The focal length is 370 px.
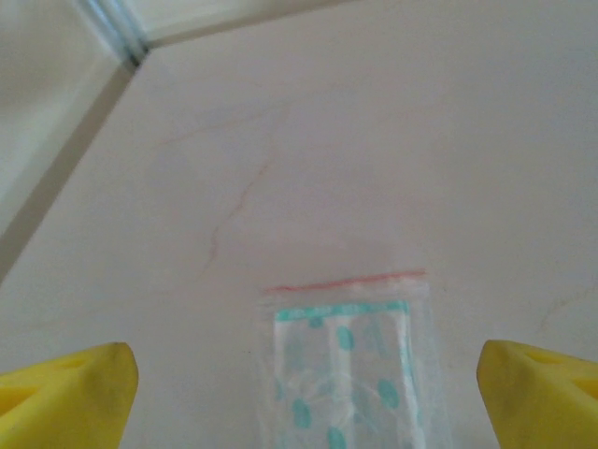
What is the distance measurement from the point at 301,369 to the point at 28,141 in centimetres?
36.4

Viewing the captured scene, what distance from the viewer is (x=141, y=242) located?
267 mm

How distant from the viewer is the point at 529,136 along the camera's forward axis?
219 mm

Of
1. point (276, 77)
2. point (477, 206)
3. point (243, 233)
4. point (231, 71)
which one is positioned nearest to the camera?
point (477, 206)

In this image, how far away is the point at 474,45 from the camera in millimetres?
281

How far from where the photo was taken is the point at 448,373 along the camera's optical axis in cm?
16.0

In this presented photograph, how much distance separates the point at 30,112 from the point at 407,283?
0.40 m

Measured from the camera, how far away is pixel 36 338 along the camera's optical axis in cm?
24.4

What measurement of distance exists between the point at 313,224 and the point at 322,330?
0.07 m

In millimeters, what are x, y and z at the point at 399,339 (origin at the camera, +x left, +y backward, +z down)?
(-47, -173, 54)

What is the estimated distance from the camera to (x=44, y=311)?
256mm

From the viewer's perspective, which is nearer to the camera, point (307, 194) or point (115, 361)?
point (115, 361)

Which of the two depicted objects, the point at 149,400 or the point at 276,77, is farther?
the point at 276,77

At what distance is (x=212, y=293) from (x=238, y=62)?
261mm

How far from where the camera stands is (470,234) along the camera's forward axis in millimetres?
194

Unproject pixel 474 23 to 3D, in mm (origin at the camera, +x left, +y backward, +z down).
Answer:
(-143, -297, -163)

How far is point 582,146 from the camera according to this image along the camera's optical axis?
0.668 feet

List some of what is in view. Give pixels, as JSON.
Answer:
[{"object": "small clear packet", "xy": [349, 365]}]
